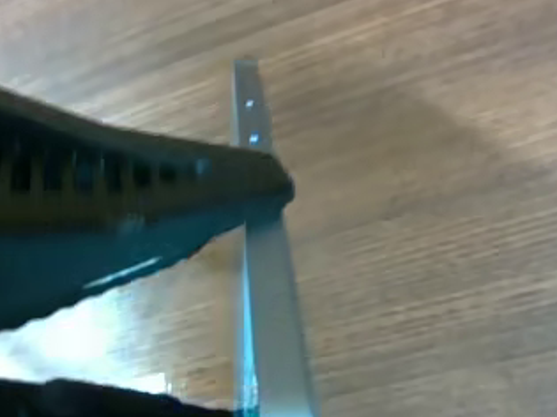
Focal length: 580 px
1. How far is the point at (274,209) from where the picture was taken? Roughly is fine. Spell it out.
four inches
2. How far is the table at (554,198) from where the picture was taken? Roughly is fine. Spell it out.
nine inches
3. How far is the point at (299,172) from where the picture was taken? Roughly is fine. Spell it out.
ten inches
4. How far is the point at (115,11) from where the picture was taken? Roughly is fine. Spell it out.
eleven inches
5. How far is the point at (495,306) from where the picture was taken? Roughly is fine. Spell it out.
nine inches
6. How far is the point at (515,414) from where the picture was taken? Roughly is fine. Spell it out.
nine inches
